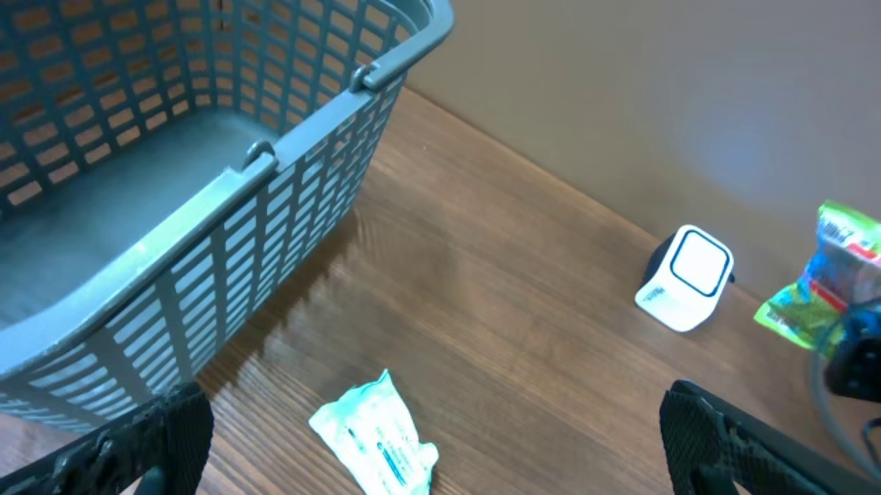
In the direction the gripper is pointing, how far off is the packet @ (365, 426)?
22.1 cm in the pointing direction.
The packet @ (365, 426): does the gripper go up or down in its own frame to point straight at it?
It's down in the gripper's frame.
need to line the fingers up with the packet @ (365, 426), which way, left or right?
Left for the packet @ (365, 426).
